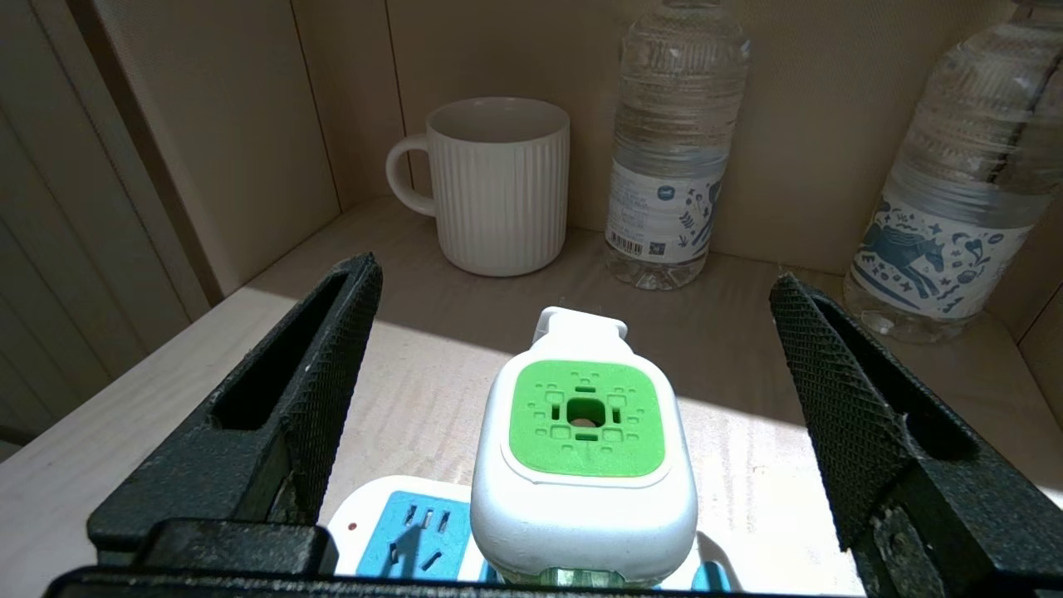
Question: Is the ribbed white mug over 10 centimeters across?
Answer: Yep.

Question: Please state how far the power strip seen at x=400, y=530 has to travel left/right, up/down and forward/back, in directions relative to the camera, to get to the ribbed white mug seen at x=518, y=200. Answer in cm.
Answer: Right: 3.7 centimeters; up: 14.1 centimeters; forward: 14.5 centimeters.

